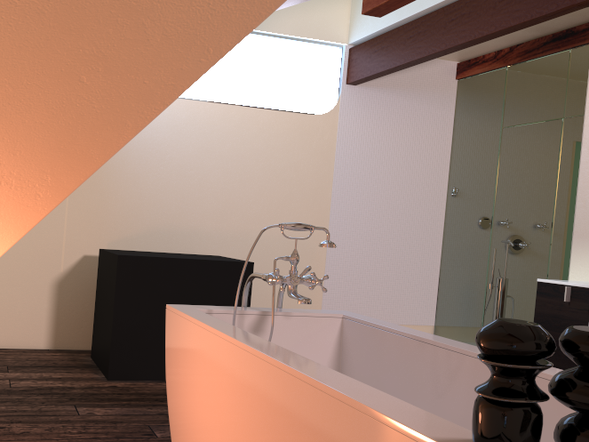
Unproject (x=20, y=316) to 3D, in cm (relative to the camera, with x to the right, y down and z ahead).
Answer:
(-196, 68, 553)

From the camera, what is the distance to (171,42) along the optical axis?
155cm

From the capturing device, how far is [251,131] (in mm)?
6163

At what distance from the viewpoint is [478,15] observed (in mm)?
4831

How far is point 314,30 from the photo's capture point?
638 centimetres

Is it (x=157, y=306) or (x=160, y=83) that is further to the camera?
(x=157, y=306)

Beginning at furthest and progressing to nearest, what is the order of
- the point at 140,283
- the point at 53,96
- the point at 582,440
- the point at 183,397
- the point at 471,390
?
the point at 140,283
the point at 183,397
the point at 471,390
the point at 53,96
the point at 582,440

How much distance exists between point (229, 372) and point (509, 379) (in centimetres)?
120

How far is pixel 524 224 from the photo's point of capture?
5828 mm

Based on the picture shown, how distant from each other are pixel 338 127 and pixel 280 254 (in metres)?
1.14

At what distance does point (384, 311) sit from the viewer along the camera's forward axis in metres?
6.62

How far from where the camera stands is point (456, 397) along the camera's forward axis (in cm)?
244

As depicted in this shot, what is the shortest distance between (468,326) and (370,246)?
1008 mm

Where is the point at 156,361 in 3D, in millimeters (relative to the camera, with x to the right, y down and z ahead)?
(-849, 866, 4787)

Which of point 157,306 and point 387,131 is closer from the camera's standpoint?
point 157,306

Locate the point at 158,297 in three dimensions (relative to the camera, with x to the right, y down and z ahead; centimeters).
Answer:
(-83, 47, 477)

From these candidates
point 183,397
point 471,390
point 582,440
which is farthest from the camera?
point 183,397

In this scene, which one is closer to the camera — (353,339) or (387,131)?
(353,339)

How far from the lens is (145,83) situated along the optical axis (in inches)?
64.8

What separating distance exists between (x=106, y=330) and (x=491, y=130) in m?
3.39

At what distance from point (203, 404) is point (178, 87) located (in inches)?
48.8

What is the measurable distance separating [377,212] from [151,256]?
2.40 meters

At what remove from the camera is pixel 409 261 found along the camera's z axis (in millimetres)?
6694
